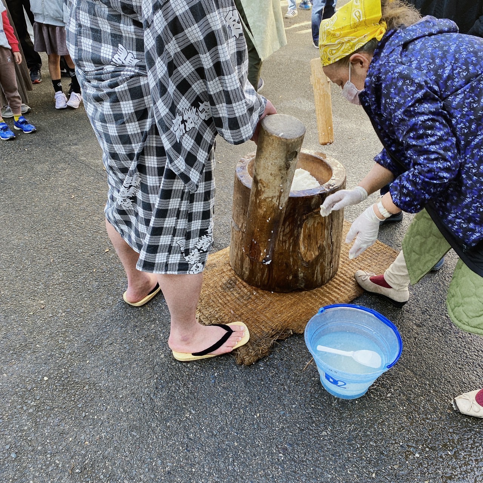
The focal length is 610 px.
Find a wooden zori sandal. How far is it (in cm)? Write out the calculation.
Pixel: (215, 345)
Edge pixels: (177, 360), (247, 329)
Size in pixels = √((247 - 177)² + (360 - 329)²) = 77 px
Physical size ≈ 24.6 cm
Depth = focal length × physical size / size in pixels = 610 × 24.6 / 77 = 194.9 cm
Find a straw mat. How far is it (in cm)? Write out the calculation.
Pixel: (279, 305)
Edge pixels: (199, 319), (394, 258)
Size in pixels = √((394 - 199)² + (319 - 258)²) = 204 px
Physical size ≈ 73.7 cm
Depth = focal length × physical size / size in pixels = 610 × 73.7 / 204 = 220.4 cm
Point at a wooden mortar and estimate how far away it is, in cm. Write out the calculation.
Pixel: (293, 231)
Edge pixels: (270, 290), (317, 153)
Size in pixels = √((317 - 270)² + (290 - 153)²) = 145 px
Physical size ≈ 50.9 cm
Depth = focal length × physical size / size in pixels = 610 × 50.9 / 145 = 214.1 cm
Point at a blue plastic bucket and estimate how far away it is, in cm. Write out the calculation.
Pixel: (346, 334)
Edge pixels: (349, 305), (353, 398)
Size in pixels = √((353 - 349)² + (398 - 305)²) = 93 px
Physical size ≈ 29.5 cm
Depth = focal length × physical size / size in pixels = 610 × 29.5 / 93 = 193.5 cm
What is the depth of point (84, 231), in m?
2.560
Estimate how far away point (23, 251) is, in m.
2.428
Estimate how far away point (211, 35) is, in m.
1.433
